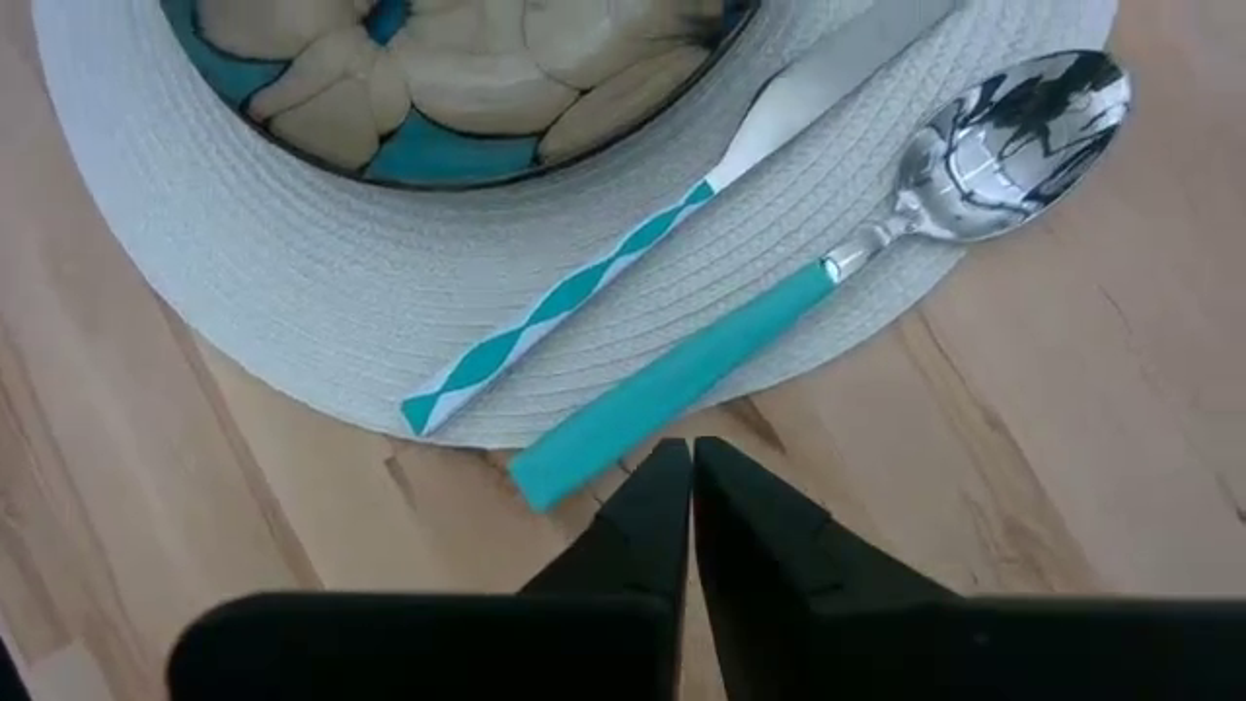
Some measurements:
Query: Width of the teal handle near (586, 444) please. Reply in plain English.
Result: The width across the teal handle near (586, 444) works out to 16 mm.
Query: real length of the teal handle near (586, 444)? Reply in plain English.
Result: The actual length of the teal handle near (586, 444) is close to 109 mm.
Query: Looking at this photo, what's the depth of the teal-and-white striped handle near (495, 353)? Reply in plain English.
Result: The teal-and-white striped handle near (495, 353) sits 192 mm from the camera.
